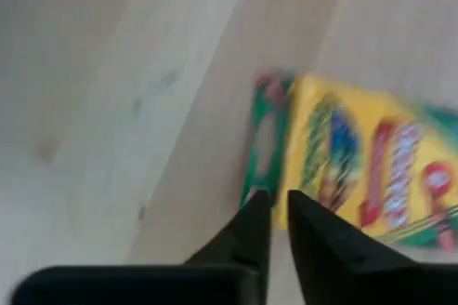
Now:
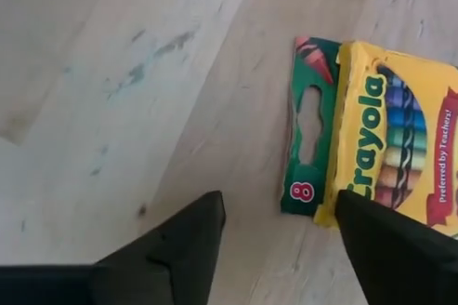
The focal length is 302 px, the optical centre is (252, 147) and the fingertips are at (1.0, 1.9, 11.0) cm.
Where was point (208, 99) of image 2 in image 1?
[194, 119]
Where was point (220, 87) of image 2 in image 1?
[204, 107]
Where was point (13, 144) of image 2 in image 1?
[46, 162]
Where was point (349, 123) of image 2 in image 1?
[297, 144]
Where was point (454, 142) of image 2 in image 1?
[386, 159]
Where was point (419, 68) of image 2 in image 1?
[358, 95]
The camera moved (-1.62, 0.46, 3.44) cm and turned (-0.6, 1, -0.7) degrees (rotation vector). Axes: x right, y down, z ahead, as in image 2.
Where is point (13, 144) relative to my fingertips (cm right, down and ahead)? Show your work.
Match in image 1: (46, 162)
Lens distortion: small
Without the rotation = (46, 162) rotated by (0.6, -1, 0.7) degrees = (38, 156)
Disparity in x = 38 - 13 = 25 px
Pixels from centre = 38 - 252 = -214 px
Depth = (focal length × move right - pixels from centre × move ahead) / disparity = (302 × (-1.62) - (-214) × 3.44) / 25 = (-489.24 - (-736.16)) / 25 = 246.92 / 25 = 9.9 cm
Right of the camera = (x - centre x) × depth / focal length = (13 - 252) × 9.9 / 302 = -7.8 cm
Down from the camera = (y - centre y) × depth / focal length = (144 - 147) × 9.9 / 302 = -0.1 cm
From the fingertips = (right, down, depth) - fingertips = (-7.8, -0.1, 9.9) - (1.0, 1.9, 11.0) = (-8.8, -2.0, -1.1) cm
Between the fingers? no
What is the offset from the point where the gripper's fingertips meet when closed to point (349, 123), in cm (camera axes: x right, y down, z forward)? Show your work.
Match in image 1: (297, 144)
Lens distortion: small
Without the rotation = (297, 144) rotated by (0.6, -1, 0.7) degrees = (292, 141)
Disparity in x = 292 - 349 = -57 px
Pixels from centre = 292 - 252 = 40 px
Depth = (focal length × move right - pixels from centre × move ahead) / disparity = (302 × (-1.62) - 40 × 3.44) / (-57) = (-489.24 - 137.6) / (-57) = -626.84 / (-57) = 11.0 cm
Right of the camera = (x - centre x) × depth / focal length = (349 - 252) × 11.0 / 302 = 3.5 cm
Down from the camera = (y - centre y) × depth / focal length = (123 - 147) × 11.0 / 302 = -0.9 cm
From the fingertips = (right, down, depth) - fingertips = (3.5, -0.9, 11.0) - (1.0, 1.9, 11.0) = (2.5, -2.8, 0.0) cm
Between the fingers? no
